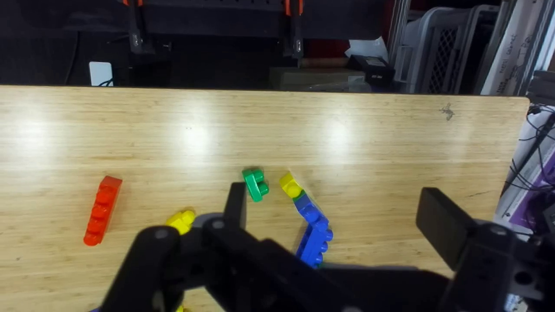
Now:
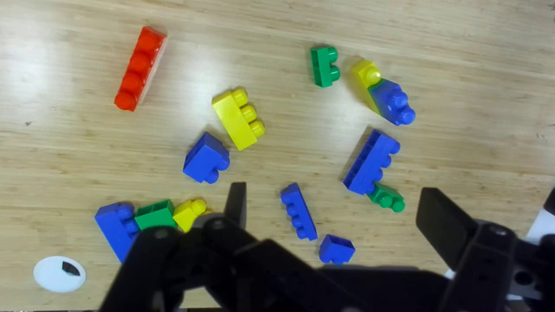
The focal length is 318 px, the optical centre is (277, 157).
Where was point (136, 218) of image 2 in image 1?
out of view
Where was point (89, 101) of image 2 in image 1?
[65, 235]
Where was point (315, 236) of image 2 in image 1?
out of view
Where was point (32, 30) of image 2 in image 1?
[15, 193]
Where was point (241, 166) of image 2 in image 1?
hidden
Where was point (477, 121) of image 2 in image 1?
[399, 203]
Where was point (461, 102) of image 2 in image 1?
[381, 191]
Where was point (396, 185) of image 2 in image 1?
[339, 261]
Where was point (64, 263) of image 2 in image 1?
out of view
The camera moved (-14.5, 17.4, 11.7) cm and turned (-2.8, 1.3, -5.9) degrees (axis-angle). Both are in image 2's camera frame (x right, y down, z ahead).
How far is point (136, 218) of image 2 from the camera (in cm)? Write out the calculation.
Same point in image 1: out of view, so can't triangulate
Depth ≈ 58.9 cm
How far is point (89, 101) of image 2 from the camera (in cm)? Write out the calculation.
Same point in image 1: (65, 235)
Lens distortion: small
Corrected for the turn = (65, 235) rotated by (2.8, -1.3, 5.9) degrees = (50, 197)
Disparity in y = 197 - 101 = 96 px
Pixels from centre = 197 - 157 = 40 px
Depth = (focal length * move down - pixels from centre * move ahead) / disparity = (318 * 17.4 - 40 * 11.7) / 96 = (5533.2 - 468) / 96 = 5065.2 / 96 = 52.8 cm
